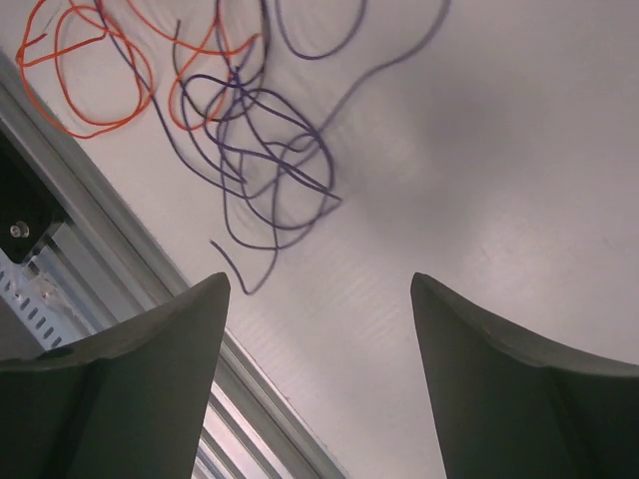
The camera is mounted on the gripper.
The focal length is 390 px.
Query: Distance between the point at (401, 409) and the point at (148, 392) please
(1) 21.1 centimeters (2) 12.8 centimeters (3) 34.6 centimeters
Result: (1)
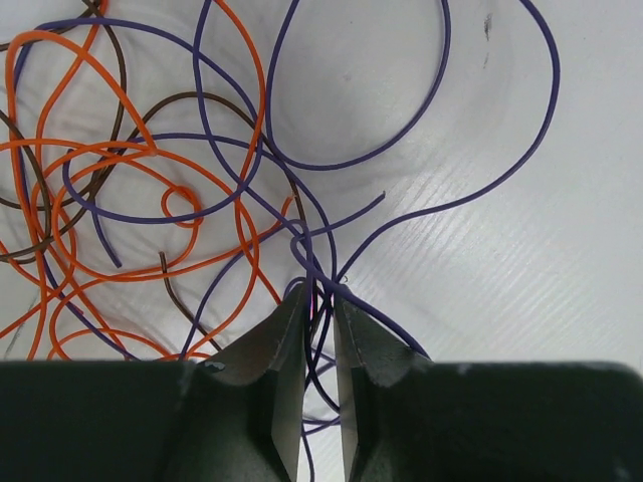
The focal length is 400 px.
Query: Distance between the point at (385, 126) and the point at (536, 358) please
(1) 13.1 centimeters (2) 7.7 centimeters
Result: (1)
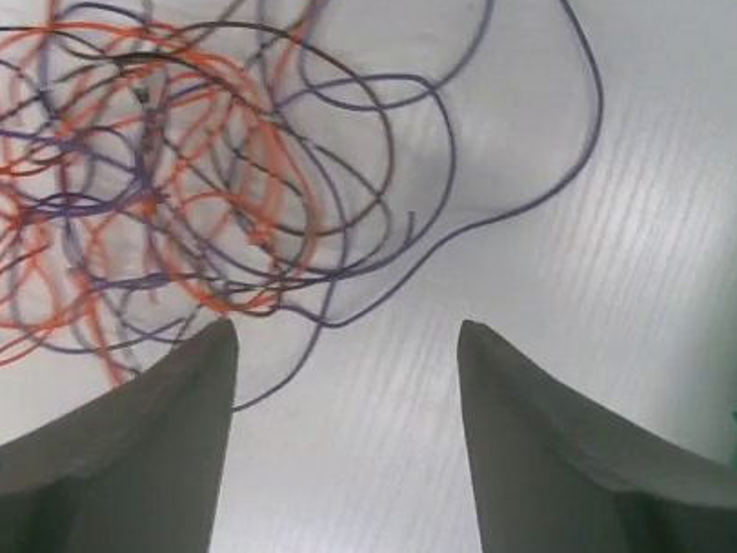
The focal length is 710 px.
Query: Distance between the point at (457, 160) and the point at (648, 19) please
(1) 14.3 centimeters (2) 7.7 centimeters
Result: (2)
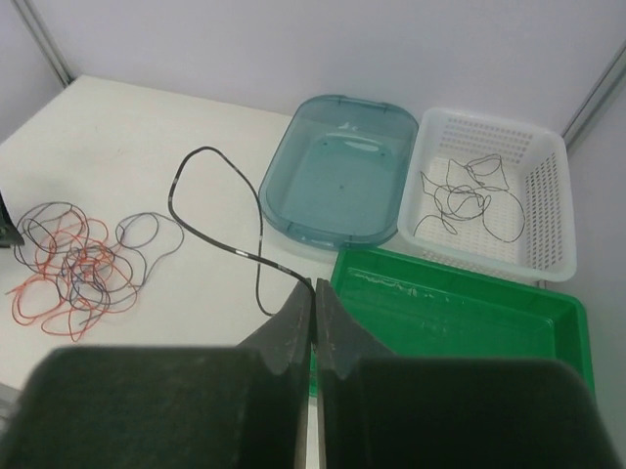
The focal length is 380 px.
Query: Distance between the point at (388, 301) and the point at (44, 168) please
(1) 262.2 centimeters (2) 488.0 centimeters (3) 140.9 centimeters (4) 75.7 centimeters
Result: (4)
